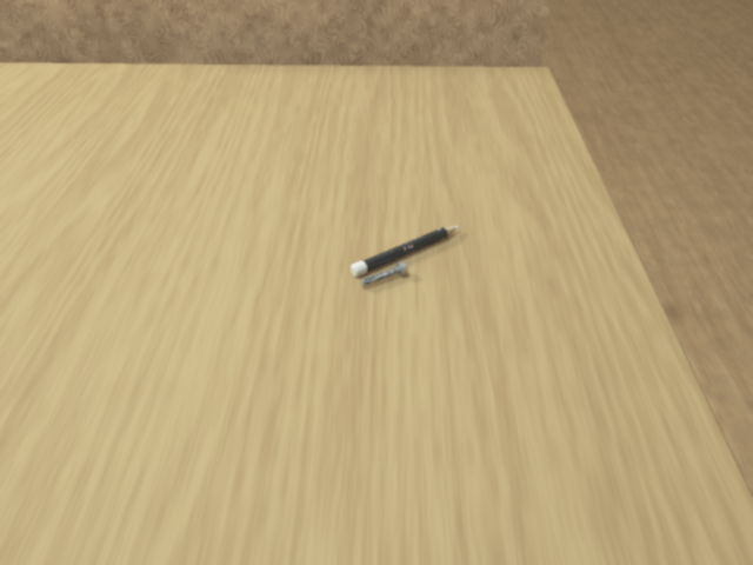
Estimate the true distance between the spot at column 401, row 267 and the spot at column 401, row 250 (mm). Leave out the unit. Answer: 23
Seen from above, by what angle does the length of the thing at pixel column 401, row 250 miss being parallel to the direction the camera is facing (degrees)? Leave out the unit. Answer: 55
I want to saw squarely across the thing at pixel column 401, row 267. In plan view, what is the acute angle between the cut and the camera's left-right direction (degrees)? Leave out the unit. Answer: 60
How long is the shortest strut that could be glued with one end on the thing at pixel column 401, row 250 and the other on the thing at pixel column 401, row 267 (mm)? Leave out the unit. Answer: 8
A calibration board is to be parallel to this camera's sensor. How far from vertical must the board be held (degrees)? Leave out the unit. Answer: 39
